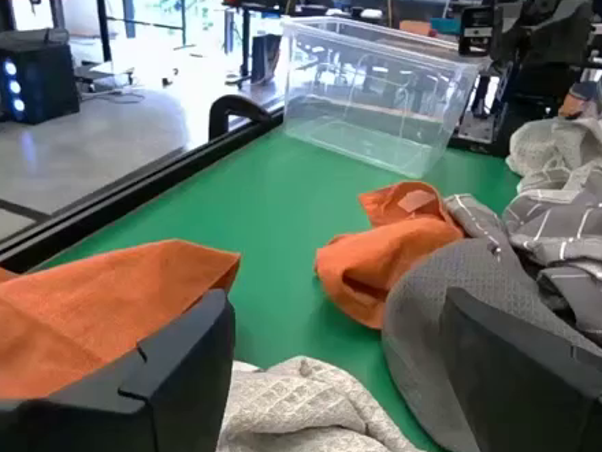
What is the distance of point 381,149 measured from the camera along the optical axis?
2.021 ft

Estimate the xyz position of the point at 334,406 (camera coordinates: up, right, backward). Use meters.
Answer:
(-0.084, 0.016, -0.204)

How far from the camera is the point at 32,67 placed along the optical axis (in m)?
3.18

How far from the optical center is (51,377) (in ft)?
0.56

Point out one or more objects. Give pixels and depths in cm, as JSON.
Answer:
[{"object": "light grey towel", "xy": [304, 410], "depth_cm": 20.0}]

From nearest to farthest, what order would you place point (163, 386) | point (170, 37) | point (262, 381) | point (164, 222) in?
1. point (163, 386)
2. point (262, 381)
3. point (164, 222)
4. point (170, 37)

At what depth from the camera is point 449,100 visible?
0.55 m

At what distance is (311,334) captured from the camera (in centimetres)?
30.9

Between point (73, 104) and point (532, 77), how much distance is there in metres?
3.78

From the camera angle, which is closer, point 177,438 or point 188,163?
point 177,438

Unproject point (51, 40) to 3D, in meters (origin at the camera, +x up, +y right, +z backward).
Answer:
(1.441, -1.943, -3.417)

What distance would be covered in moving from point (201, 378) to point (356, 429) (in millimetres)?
153

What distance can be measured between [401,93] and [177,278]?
450 mm

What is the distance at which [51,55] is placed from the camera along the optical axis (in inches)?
129.54

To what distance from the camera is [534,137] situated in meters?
0.59

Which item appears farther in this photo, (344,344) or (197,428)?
(344,344)

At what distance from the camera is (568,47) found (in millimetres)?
494

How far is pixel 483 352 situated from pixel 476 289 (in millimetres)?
185
